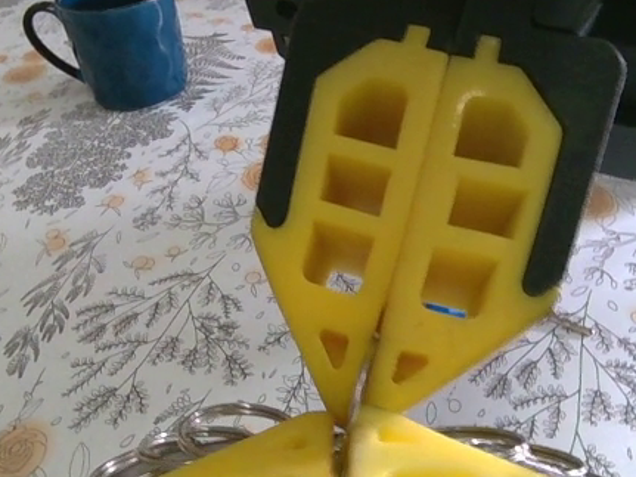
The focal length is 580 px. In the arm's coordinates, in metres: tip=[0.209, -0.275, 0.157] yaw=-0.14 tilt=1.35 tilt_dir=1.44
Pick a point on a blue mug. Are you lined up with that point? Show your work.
Blue mug: at (121, 37)
Where the gripper would land if it went straight down: (342, 437)
Error right in the picture ≈ -0.161 m
Error up in the picture ≈ 0.369 m
Picture right, in the arm's axes = (cos(yaw), sin(yaw)) = (cos(-0.14), sin(-0.14)) = (0.990, -0.140)
Picture up, in the arm's axes = (-sin(yaw), cos(yaw)) = (0.140, 0.990)
Move = error right × picture right + error up × picture up = -0.161 × (0.990, -0.140) + 0.369 × (0.140, 0.990) = (-0.108, 0.388) m
Goal = tip + move = (0.209, -0.275) + (-0.108, 0.388) = (0.101, 0.113) m
Length of the move = √((-0.108)² + 0.388²) = 0.403 m
Lined up (within 0.02 m)? 0.403 ≥ 0.02, so no
